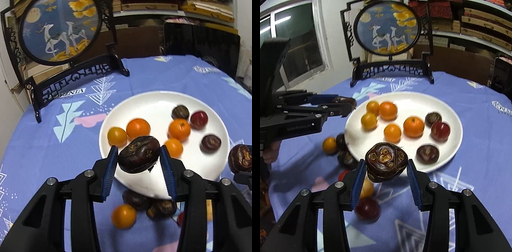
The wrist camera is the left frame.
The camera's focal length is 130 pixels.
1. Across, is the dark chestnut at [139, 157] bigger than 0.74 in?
yep
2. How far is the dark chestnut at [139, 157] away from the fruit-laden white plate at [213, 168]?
roughly 0.161 m
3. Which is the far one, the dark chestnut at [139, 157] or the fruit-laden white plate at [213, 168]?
the fruit-laden white plate
